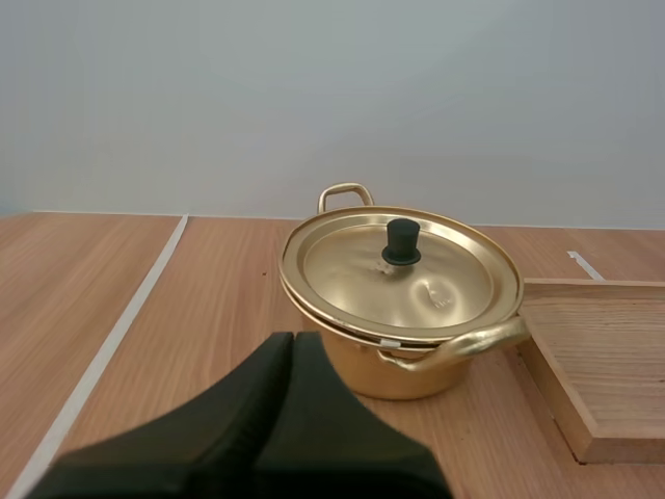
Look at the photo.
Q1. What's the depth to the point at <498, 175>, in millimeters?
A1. 473 millimeters

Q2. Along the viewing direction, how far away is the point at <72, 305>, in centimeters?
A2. 33.9 centimeters

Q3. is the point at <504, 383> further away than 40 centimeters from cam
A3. no

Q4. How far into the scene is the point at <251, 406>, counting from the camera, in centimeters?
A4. 7.4 centimeters

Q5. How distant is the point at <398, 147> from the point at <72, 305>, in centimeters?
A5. 35.2 centimeters

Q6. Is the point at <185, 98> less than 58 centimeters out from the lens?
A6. yes

